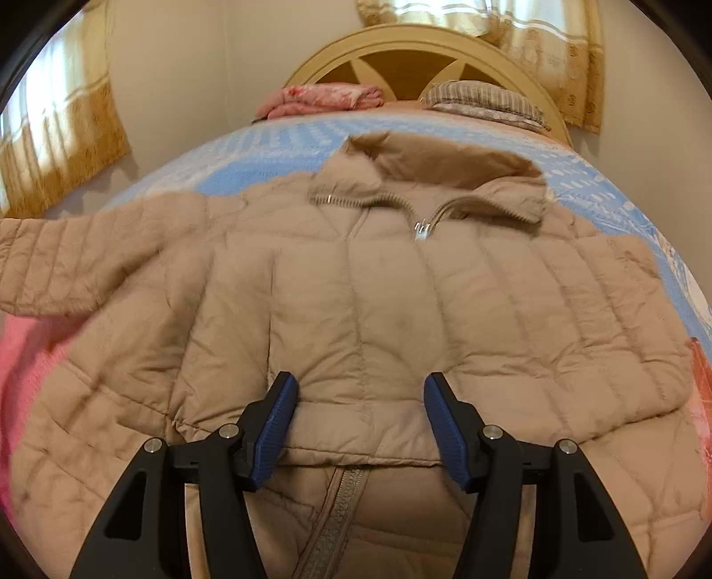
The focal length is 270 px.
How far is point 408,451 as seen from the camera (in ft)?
0.303

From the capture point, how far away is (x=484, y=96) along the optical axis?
0.910m

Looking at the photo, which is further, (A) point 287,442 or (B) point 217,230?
(B) point 217,230

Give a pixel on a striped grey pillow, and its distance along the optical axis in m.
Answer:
(485,105), 0.925 m

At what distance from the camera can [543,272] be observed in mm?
168

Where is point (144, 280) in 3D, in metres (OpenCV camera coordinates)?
(-0.175, -0.021, 0.172)

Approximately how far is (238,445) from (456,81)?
1666 millimetres

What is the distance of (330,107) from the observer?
984 mm

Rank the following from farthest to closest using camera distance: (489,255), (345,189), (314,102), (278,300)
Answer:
1. (314,102)
2. (345,189)
3. (489,255)
4. (278,300)

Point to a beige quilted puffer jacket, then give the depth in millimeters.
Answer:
[356,290], 162 millimeters

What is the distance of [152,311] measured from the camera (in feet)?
0.471

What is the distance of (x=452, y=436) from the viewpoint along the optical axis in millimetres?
76

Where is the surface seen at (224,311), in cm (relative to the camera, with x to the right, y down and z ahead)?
(-7.8, 0.3, 14.4)

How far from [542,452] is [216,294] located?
0.596ft

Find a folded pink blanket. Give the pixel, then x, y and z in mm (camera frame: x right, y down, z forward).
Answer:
(321,100), at (-171, -925, 973)

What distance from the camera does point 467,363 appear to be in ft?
0.390

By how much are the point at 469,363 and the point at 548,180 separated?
0.495 meters

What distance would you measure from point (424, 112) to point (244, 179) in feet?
3.239

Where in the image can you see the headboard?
(401, 49)

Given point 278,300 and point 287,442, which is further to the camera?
point 278,300

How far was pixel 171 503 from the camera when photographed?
47 millimetres
